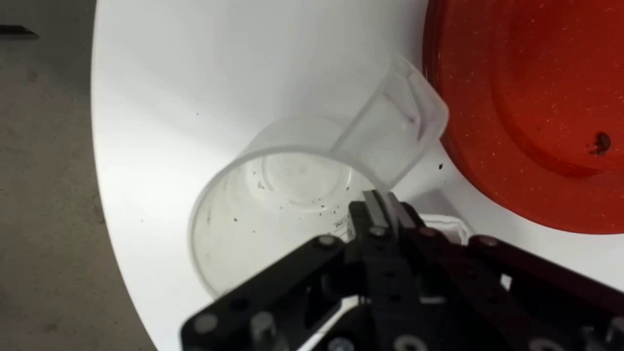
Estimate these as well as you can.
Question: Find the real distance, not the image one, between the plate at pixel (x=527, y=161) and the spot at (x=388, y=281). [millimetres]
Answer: 182

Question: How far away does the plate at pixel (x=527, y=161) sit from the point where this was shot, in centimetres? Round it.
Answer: 23

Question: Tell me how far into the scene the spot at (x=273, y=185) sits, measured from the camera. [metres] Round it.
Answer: 0.22

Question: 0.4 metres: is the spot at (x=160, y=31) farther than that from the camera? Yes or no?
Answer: No

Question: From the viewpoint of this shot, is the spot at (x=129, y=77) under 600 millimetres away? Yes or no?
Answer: Yes

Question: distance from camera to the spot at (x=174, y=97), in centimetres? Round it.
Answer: 24

